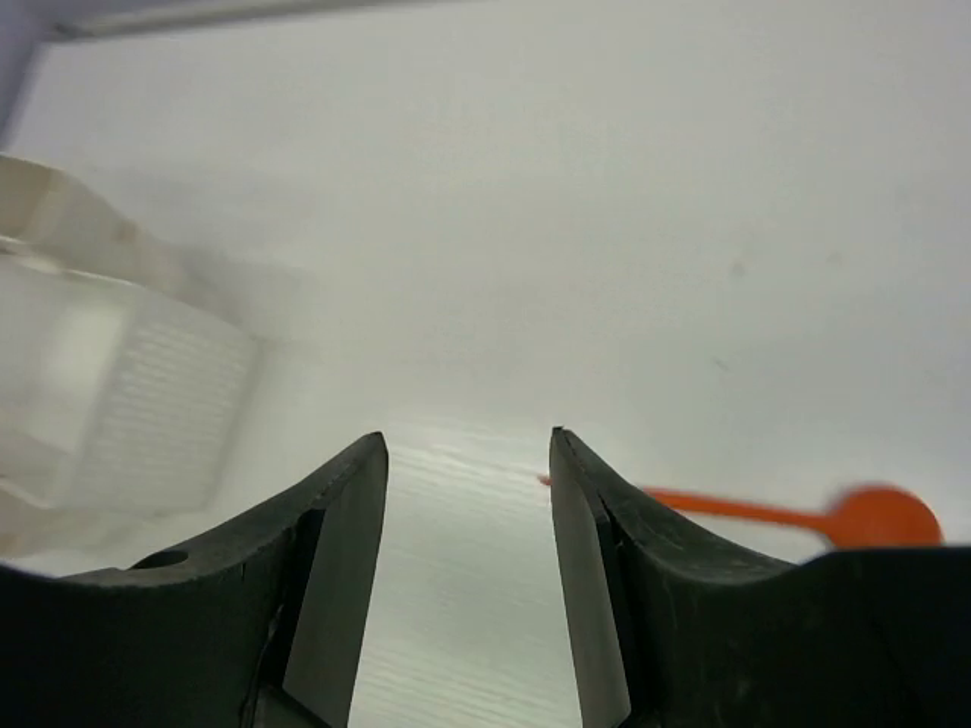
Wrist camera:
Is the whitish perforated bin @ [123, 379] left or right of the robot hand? left
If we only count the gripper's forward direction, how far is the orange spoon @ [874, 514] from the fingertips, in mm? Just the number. 29
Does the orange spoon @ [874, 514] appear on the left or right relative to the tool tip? right
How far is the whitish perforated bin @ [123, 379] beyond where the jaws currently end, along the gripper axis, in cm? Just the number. 11.4
